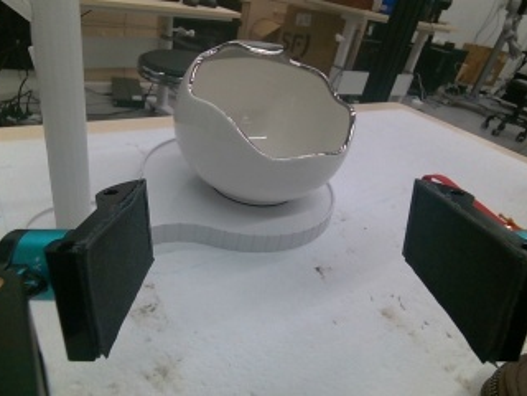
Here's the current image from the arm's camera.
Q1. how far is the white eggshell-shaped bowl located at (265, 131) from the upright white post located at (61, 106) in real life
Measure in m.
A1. ~0.187 m

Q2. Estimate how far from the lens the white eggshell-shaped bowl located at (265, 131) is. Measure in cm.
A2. ~32.6 cm

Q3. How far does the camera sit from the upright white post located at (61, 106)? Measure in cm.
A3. ~17.5 cm

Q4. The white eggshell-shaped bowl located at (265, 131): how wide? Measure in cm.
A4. ~12.4 cm

